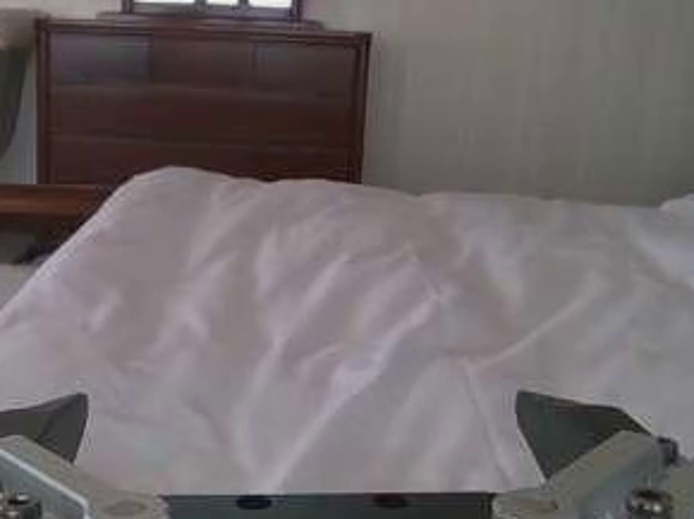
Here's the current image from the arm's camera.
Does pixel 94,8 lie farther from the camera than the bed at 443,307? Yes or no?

Yes

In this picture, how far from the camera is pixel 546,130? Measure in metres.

The depth is 3.800m.

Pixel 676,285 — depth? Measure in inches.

50.7in, roughly.

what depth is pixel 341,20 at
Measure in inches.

The camera is 142.9in from pixel 341,20.

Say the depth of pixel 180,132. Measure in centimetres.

Around 322.2cm.

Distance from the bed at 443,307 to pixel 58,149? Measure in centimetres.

Approximately 242.5cm.

